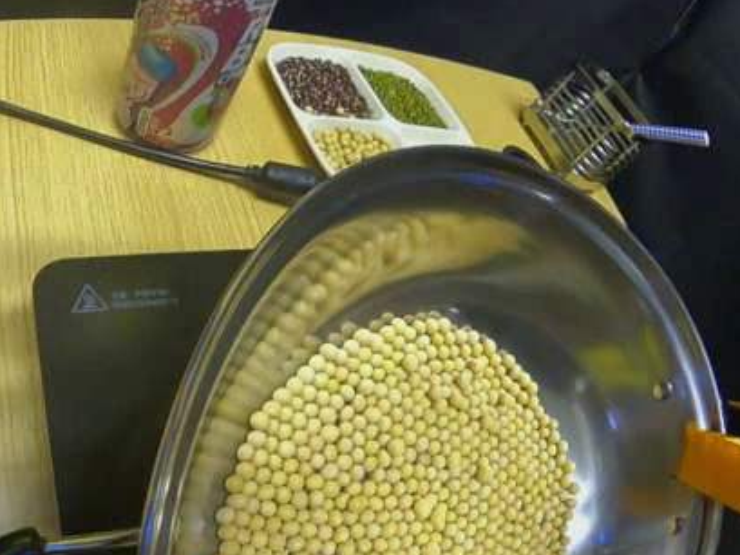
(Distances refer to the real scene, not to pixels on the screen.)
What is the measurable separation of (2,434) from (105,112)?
17.0 cm

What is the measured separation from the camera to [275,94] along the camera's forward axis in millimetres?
298

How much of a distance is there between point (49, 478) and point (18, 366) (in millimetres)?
45

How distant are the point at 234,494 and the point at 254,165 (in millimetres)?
158

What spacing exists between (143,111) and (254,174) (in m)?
0.056

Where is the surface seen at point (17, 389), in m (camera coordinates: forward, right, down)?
(0.157, -0.111, 0.041)

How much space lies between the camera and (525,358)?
23.9 centimetres

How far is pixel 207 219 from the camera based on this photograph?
0.757 ft

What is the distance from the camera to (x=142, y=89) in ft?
0.693

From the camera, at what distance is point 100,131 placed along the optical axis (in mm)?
228

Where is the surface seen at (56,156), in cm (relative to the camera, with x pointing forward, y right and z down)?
(21.0, -12.4, -6.1)

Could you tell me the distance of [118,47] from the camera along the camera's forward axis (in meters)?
0.265

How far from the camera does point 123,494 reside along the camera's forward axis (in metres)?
0.144

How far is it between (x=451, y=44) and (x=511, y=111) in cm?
8.4

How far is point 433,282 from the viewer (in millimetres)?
213

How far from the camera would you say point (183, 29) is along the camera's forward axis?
0.613 feet

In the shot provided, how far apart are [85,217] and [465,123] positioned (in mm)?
266

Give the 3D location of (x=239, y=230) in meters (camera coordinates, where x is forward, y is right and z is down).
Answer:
(0.237, -0.053, -0.022)
